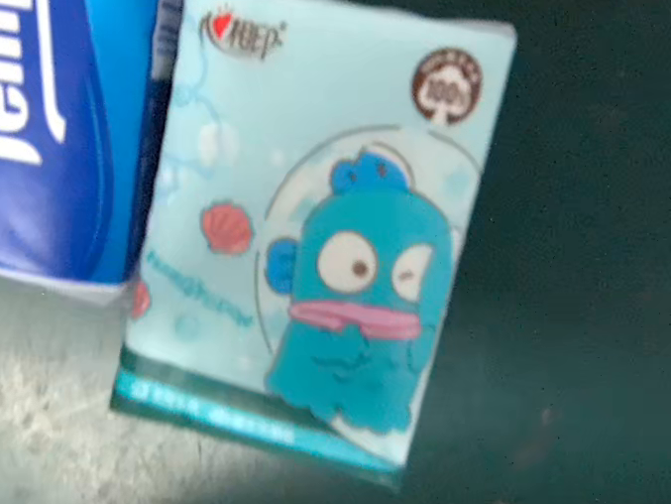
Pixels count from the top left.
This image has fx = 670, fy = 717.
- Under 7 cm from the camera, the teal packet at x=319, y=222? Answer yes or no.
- No
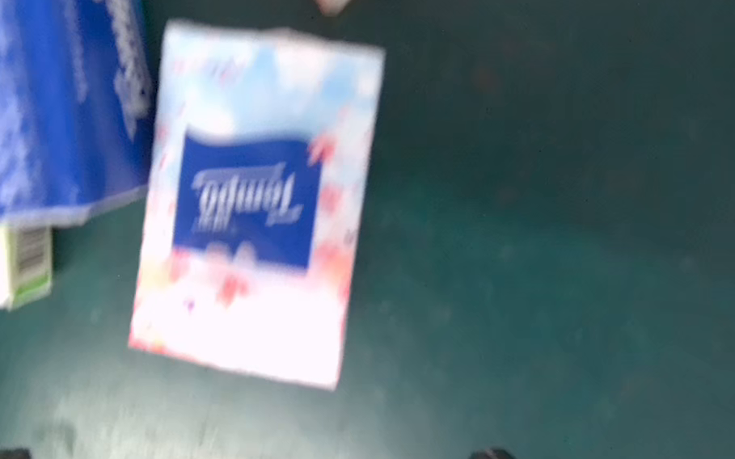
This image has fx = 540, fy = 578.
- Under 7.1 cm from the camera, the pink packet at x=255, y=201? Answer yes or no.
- No
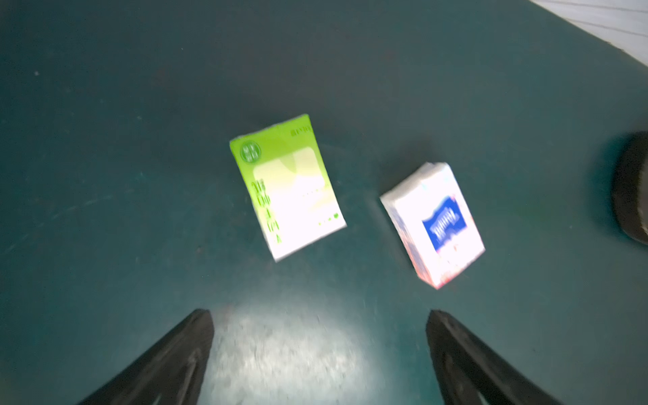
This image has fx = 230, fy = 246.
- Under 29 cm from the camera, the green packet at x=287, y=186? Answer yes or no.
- Yes
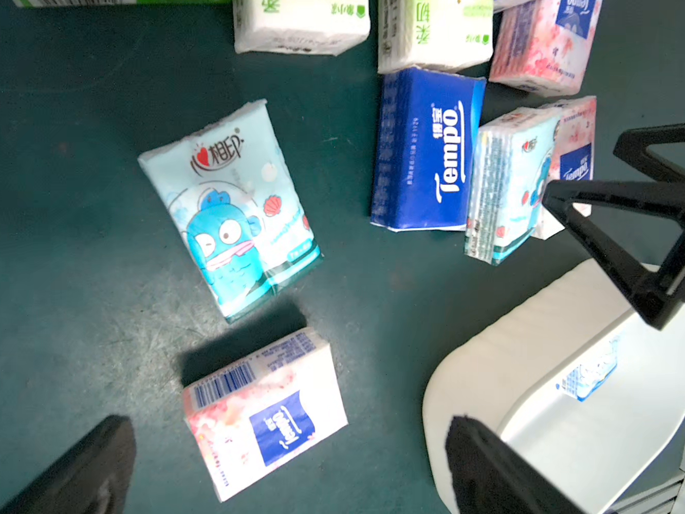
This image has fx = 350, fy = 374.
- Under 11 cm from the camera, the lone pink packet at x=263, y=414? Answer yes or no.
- No
